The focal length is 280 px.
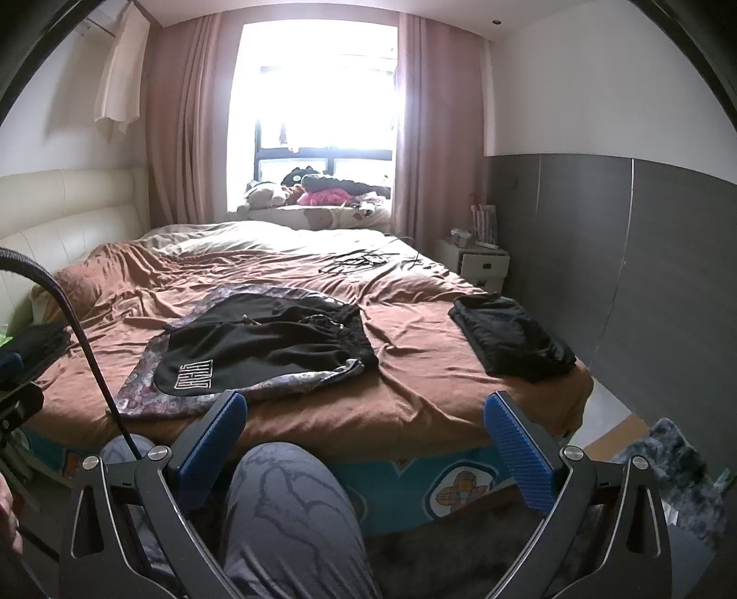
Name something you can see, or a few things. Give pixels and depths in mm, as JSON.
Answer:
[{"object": "folded black garment", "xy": [511, 338], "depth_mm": 508}, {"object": "white nightstand", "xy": [474, 265], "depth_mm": 1866}]

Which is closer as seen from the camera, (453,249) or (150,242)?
(150,242)

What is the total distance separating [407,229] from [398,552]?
1.92m

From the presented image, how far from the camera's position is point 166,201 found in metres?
1.52

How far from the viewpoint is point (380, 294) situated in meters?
0.79

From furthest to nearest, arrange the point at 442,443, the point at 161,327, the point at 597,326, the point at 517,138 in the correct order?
the point at 517,138 → the point at 597,326 → the point at 161,327 → the point at 442,443

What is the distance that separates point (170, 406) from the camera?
0.34 meters

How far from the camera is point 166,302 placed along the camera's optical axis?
0.69 meters

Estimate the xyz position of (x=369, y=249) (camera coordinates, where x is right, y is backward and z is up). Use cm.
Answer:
(1.5, -122.2, 26.5)

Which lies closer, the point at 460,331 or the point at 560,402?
the point at 560,402

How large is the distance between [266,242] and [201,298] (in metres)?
0.54

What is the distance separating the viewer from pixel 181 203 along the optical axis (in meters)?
1.55

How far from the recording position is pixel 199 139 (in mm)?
1383

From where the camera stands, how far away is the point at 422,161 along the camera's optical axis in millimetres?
1874

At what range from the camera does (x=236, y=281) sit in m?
0.83

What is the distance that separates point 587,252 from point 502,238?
86.3 centimetres

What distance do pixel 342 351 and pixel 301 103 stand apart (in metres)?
2.16

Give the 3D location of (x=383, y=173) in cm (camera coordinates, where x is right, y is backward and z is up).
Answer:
(14.3, -219.1, 112.1)
